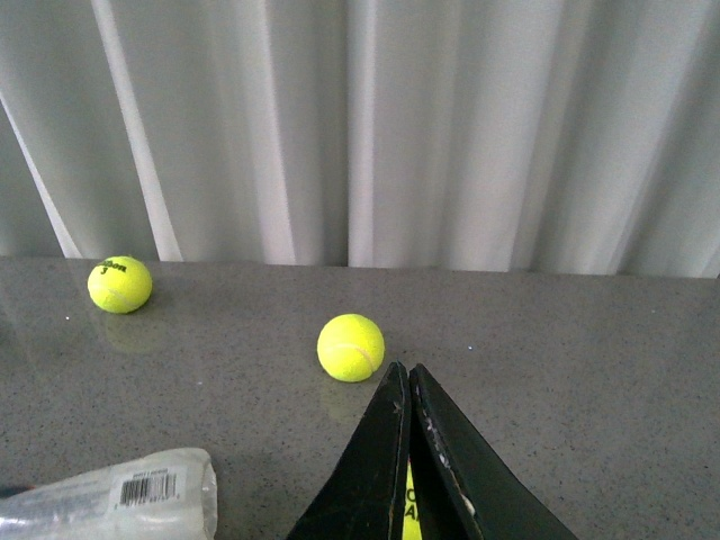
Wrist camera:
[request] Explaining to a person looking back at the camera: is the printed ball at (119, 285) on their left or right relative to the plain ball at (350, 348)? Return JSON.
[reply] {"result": "right"}
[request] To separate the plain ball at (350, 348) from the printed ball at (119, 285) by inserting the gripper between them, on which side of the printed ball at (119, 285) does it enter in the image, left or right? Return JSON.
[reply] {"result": "right"}
